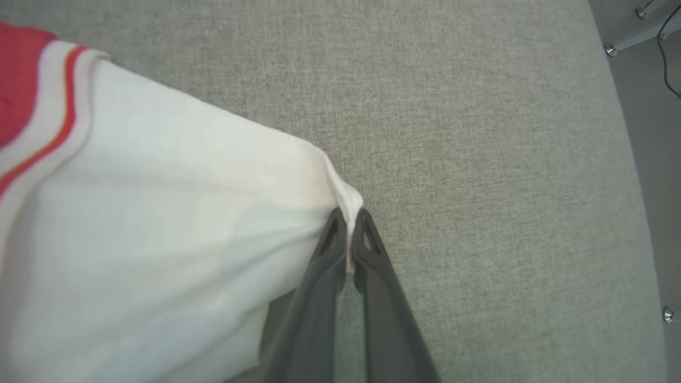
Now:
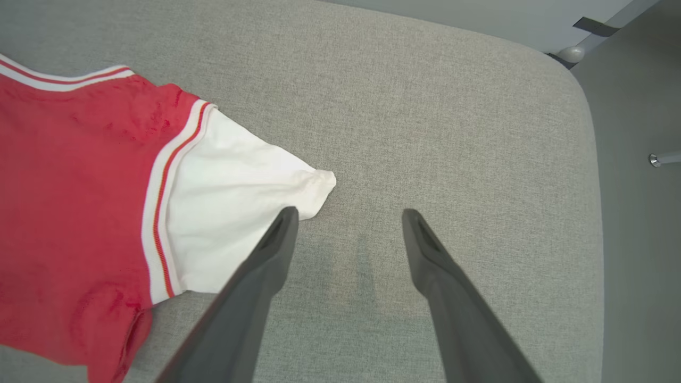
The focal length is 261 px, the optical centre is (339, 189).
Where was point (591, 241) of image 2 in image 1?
[624, 130]
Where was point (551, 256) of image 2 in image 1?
[576, 169]
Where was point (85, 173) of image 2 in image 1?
out of view
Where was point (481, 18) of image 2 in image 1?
out of view
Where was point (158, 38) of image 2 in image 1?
out of view
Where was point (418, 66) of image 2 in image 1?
out of view
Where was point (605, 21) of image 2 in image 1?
out of view
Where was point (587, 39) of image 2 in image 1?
out of view
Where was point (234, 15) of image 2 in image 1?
out of view
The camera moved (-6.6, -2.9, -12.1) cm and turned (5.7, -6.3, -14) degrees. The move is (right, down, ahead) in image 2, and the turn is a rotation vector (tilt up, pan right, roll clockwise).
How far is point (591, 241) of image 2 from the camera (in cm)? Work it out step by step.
Same point in image 1: (624, 130)
Lens distortion: too large to triangulate
Depth by eye ≈ 24.2 cm
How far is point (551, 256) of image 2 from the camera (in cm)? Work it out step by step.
Same point in image 1: (576, 169)
Lens distortion: too large to triangulate
Depth by eye ≈ 22.8 cm
